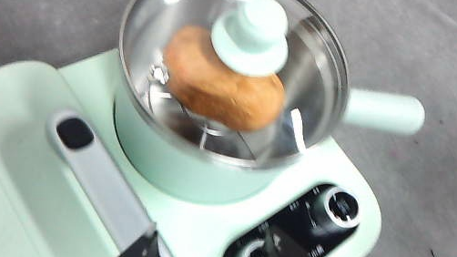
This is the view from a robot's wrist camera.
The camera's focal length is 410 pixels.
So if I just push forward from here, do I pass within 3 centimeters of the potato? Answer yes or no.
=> yes
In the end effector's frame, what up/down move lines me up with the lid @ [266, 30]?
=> 4.8 centimeters up
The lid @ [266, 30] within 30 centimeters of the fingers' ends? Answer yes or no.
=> yes
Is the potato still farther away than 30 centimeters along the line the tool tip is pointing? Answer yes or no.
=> no
